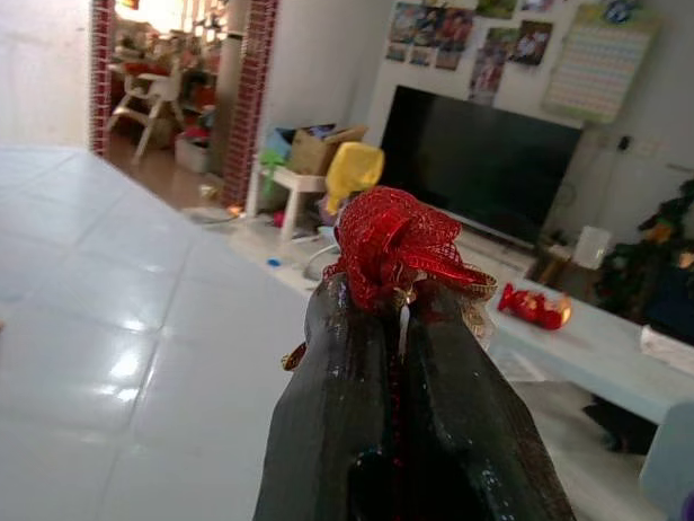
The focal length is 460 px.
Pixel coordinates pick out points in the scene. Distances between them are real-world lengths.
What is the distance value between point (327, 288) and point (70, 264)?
0.474 meters

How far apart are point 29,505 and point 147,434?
0.071m

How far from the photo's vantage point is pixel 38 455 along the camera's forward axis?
26.7cm

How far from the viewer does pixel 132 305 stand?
43.4 cm

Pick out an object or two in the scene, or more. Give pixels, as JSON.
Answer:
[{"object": "red mesh scrap", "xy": [401, 244]}]

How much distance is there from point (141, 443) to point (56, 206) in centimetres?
44.0

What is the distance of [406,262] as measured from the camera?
0.089 metres

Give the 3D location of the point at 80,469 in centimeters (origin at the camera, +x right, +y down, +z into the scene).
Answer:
(-15.4, 12.1, 26.4)

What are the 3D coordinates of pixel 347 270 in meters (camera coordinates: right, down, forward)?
(0.000, 0.002, 0.091)

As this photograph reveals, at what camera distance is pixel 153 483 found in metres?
0.268

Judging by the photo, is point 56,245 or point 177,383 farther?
point 56,245

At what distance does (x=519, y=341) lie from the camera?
1.103 m

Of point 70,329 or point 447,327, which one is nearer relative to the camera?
point 447,327

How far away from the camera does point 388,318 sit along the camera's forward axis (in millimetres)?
83

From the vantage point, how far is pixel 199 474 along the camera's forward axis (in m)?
0.281

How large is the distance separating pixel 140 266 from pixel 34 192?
0.856 feet

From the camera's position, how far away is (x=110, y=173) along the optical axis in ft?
2.629

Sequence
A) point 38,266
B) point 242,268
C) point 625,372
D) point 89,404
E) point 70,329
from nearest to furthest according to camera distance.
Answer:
point 89,404, point 70,329, point 38,266, point 242,268, point 625,372
